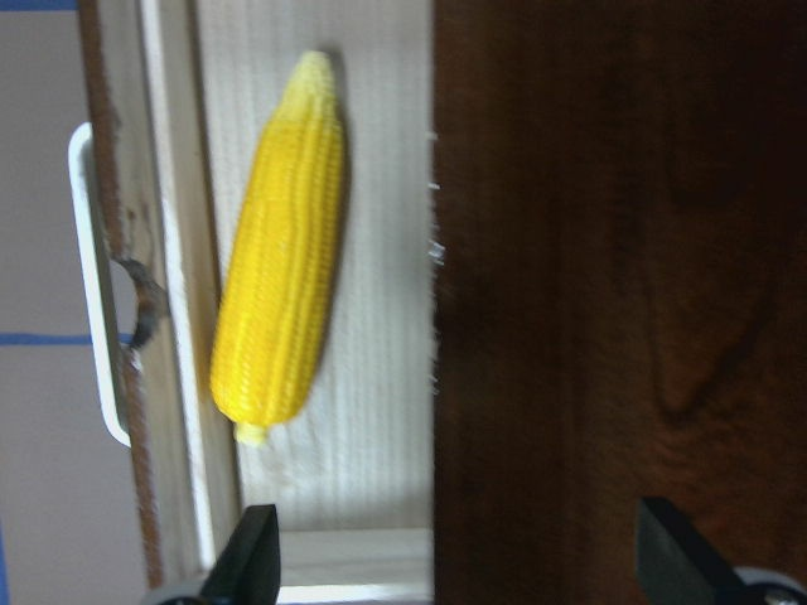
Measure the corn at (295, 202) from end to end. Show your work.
Real size ≈ 19.0 cm
Edge pixels: (250, 443), (324, 53)
Apparent size = √((324 − 250)² + (443 − 53)²) = 397 px
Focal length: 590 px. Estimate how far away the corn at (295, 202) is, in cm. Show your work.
Depth = focal length × real size / apparent size = 590 × 19.0 / 397 = 28.2 cm
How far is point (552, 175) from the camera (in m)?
0.23
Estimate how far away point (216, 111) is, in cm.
27.5
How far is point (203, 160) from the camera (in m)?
0.28
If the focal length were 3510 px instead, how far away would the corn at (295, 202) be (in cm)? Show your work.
Depth = focal length × real size / apparent size = 3510 × 19.0 / 397 = 168.0 cm
